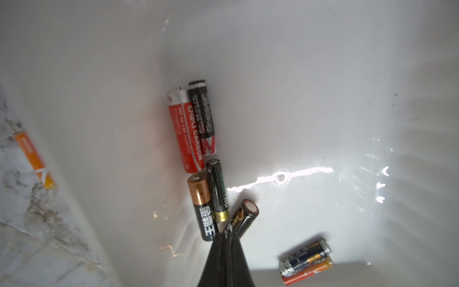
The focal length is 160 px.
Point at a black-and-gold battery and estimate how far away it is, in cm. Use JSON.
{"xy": [212, 164], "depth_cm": 10.6}
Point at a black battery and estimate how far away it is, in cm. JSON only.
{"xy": [246, 213], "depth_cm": 11.8}
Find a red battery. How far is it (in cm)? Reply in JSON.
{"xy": [180, 107], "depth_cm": 9.4}
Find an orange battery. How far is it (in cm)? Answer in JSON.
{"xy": [46, 177], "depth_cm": 13.3}
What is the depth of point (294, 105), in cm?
9.7
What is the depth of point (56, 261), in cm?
16.8
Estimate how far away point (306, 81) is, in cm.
9.3
